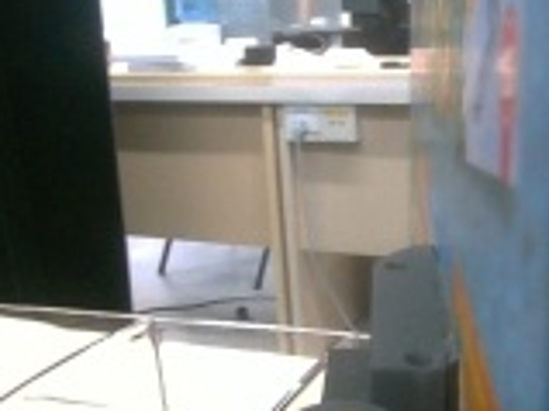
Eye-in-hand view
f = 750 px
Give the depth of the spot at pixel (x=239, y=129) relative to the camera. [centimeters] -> ~167.9 centimeters
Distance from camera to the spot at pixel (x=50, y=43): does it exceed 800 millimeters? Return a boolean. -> true
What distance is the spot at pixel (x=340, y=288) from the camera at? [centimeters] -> ~167.5 centimeters
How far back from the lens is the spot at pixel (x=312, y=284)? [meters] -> ~1.680 meters
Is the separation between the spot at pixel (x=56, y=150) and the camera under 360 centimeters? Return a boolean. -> true
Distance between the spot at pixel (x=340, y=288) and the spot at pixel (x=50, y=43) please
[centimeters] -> ~76.2 centimeters
